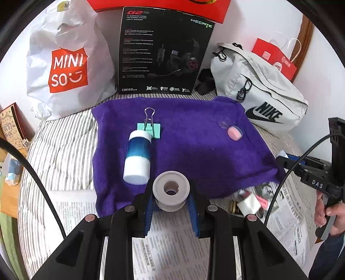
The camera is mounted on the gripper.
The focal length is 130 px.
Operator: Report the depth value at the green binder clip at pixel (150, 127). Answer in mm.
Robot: 231 millimetres
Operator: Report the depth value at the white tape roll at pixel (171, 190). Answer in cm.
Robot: 10.7 centimetres
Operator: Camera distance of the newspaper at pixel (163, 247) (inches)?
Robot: 5.5 inches
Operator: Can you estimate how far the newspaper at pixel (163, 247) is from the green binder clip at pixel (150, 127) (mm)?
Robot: 193 millimetres
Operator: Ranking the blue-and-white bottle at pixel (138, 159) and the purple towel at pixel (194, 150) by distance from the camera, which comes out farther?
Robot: the purple towel
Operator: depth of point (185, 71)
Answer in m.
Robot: 0.300 metres
